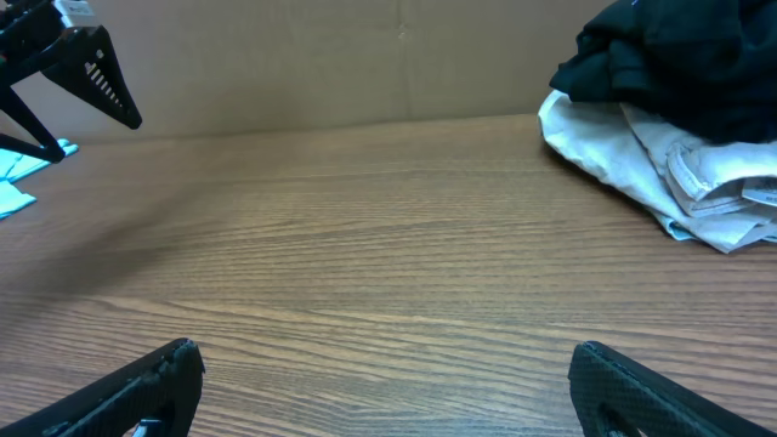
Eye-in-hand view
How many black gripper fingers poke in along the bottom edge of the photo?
Two
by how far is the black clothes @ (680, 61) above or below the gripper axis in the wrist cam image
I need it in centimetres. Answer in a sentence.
The up/down move of the end effector in its own frame that lines it up with the black clothes @ (680, 61) is 5.7 centimetres up.
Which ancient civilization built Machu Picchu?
The Inca
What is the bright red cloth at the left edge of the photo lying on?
The cloth there is light blue, and it's on a wood-grain surface.
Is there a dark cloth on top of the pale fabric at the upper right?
Yes, a dark cloth is piled on top of the pale fabric.
